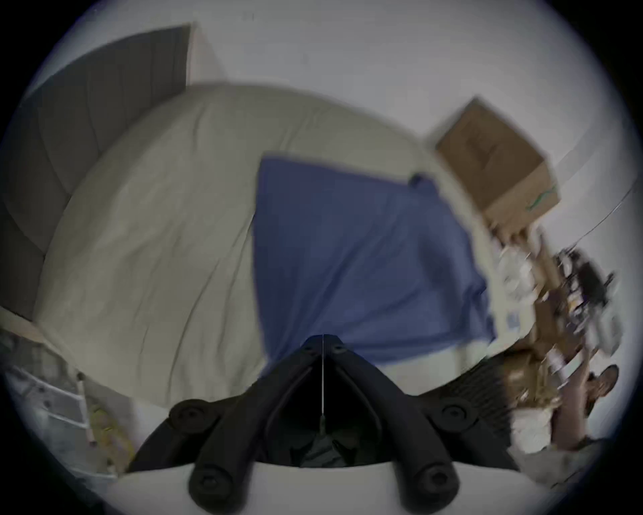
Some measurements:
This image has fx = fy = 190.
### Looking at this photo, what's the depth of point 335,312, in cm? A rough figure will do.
The camera is 26 cm from point 335,312.

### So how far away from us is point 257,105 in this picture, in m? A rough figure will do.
Close to 0.42 m.

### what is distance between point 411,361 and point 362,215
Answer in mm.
Straight line: 284 mm.

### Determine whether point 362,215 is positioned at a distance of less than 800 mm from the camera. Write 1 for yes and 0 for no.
1

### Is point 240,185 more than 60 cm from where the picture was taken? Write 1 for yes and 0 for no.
0

